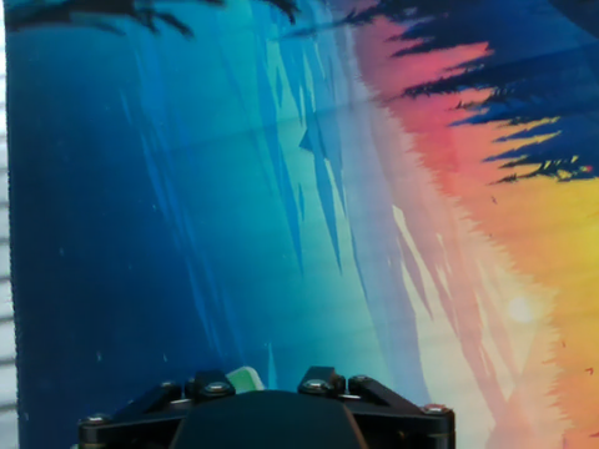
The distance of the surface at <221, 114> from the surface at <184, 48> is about 10 cm.
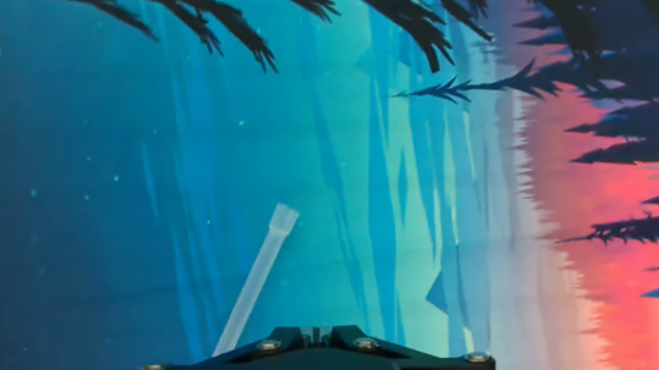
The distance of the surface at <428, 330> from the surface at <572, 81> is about 20 cm.
